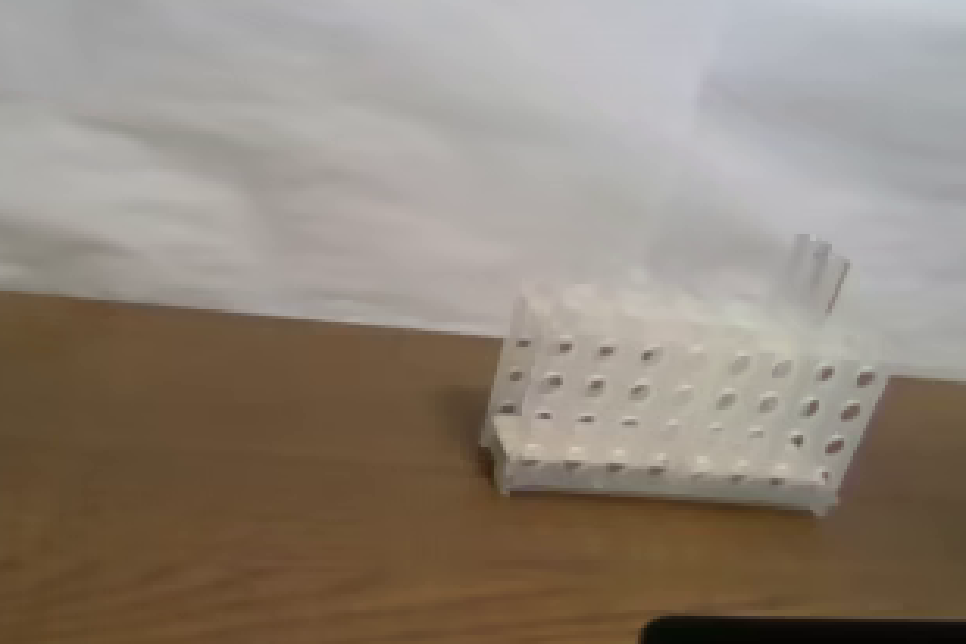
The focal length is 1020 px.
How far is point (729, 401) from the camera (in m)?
0.491
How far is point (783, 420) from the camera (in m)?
0.499
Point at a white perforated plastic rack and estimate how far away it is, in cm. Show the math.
Position in the image: (667, 395)
Edge pixels: (502, 356), (883, 379)
Apparent size = sqrt((883 - 502)^2 + (379 - 356)^2) = 382 px
True size ≈ 18.8 cm
Depth = focal length * true size / apparent size = 1020 * 18.8 / 382 = 50.2 cm
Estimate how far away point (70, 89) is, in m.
0.570
